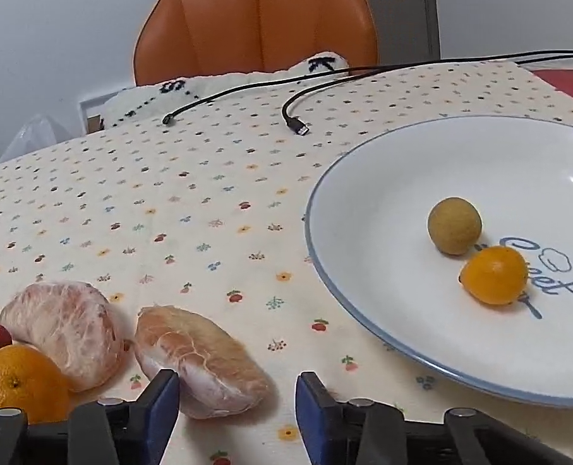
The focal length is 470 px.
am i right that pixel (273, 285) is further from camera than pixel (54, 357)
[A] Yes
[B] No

A

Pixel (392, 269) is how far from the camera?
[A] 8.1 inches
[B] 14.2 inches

A

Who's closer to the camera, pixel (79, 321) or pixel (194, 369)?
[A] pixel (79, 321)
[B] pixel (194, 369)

B

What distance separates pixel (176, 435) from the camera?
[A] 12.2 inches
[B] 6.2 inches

B

